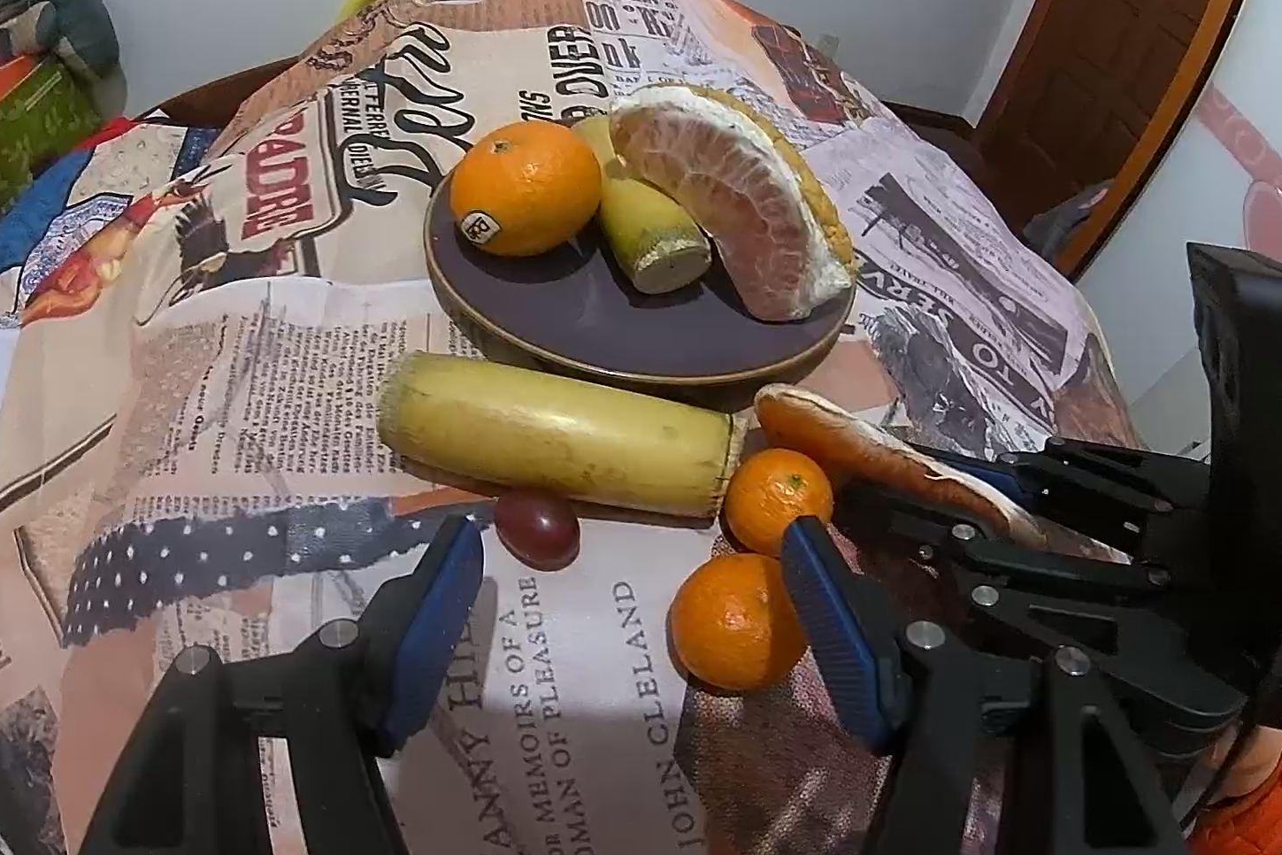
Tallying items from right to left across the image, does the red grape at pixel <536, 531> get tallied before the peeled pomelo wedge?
no

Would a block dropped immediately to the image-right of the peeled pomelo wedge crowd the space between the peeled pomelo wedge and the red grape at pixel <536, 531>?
no

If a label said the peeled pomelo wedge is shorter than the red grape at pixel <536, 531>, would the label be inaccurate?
yes

